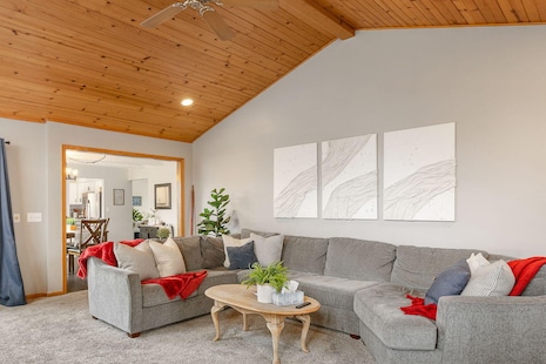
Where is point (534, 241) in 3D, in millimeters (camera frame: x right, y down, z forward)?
(2391, 550, 3565)

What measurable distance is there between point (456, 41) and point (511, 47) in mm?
520

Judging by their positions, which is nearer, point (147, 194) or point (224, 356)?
point (224, 356)

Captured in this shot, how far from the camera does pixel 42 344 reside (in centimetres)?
334

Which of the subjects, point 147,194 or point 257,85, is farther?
point 147,194

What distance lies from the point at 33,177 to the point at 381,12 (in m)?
4.80

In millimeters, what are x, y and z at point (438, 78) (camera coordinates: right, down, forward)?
(1743, -1086, 4201)

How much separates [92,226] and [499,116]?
6.95 metres

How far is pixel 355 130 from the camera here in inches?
191

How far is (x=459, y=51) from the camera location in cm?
407

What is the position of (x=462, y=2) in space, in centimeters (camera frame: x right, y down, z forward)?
(164, -155, 351)

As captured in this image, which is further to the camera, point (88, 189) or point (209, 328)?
point (88, 189)

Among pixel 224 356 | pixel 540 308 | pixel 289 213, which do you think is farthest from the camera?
pixel 289 213

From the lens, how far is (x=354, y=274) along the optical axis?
4.25m

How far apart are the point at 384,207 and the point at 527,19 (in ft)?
7.19

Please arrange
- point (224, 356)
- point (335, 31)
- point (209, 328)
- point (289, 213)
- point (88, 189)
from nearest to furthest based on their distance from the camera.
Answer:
point (224, 356)
point (209, 328)
point (335, 31)
point (289, 213)
point (88, 189)

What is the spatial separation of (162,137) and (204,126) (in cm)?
75

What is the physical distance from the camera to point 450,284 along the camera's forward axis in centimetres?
291

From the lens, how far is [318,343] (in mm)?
3421

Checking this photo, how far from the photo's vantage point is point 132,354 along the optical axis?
3152mm

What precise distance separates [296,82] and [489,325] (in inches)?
155

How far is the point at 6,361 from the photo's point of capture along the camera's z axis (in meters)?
2.97

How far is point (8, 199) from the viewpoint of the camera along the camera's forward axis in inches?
190
